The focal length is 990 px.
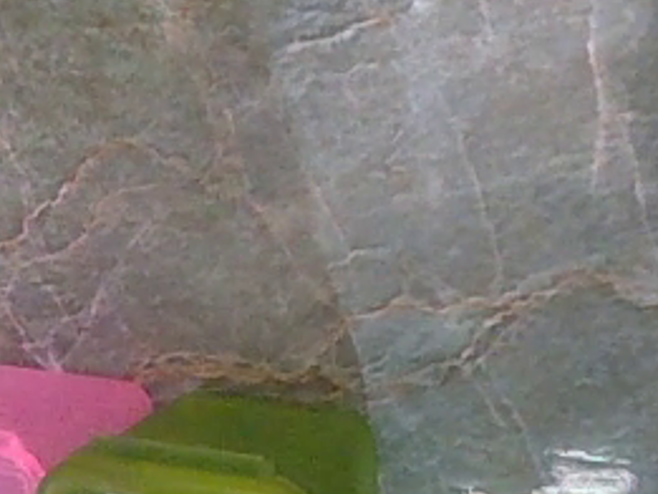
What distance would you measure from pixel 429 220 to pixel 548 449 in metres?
0.027

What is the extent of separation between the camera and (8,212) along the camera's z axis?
12.5 centimetres

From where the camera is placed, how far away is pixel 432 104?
0.099 m

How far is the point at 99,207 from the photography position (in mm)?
120

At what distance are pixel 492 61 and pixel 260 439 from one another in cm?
4.5

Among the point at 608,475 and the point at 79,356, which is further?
the point at 79,356

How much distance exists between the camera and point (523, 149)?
9.6cm

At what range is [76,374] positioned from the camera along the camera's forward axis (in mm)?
127

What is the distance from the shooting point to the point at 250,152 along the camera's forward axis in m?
0.110

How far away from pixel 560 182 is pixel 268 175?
3.2 centimetres

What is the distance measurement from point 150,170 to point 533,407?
0.165ft

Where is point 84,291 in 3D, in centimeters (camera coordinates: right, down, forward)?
(-2.9, 0.5, 12.4)

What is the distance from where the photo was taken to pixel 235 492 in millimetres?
92

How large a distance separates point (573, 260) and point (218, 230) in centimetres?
4.0

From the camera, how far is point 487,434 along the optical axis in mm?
106

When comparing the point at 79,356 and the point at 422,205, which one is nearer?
the point at 422,205

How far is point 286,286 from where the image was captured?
11.2cm

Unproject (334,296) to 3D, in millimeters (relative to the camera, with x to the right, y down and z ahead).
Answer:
(1, 5, 109)

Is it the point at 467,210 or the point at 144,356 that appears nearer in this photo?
the point at 467,210

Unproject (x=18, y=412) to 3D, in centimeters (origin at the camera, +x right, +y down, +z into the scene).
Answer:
(-3.3, 1.8, 11.3)

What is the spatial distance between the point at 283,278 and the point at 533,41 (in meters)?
0.038
